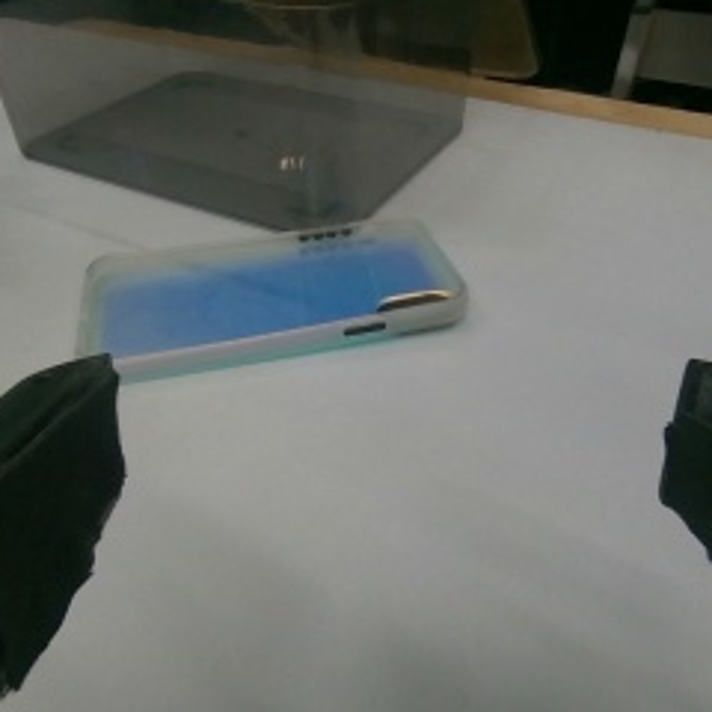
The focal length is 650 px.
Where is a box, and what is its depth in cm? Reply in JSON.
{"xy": [232, 102], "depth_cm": 26.9}
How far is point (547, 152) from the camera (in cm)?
36.0
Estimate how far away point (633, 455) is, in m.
0.198
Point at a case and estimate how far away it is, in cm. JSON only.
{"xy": [271, 301], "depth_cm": 26.3}
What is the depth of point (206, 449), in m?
0.205
